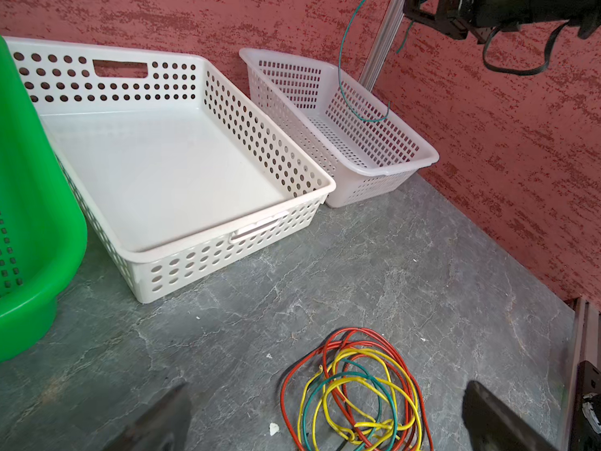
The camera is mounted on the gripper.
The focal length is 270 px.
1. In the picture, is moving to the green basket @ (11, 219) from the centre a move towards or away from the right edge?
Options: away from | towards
away from
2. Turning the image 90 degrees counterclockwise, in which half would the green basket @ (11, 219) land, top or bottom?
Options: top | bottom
bottom
